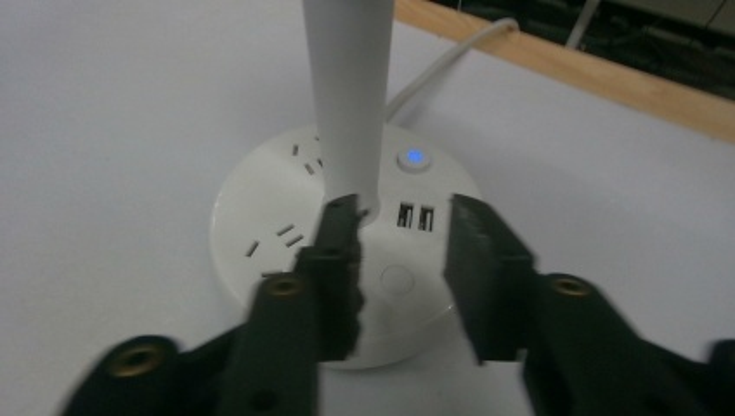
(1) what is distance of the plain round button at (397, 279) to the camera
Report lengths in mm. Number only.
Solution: 138
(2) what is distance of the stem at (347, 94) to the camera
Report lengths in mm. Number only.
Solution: 104
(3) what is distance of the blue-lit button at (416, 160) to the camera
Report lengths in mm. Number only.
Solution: 173
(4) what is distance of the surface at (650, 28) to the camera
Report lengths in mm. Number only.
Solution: 1755
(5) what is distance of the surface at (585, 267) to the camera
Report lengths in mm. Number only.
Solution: 181
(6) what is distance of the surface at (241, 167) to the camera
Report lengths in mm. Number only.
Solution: 169
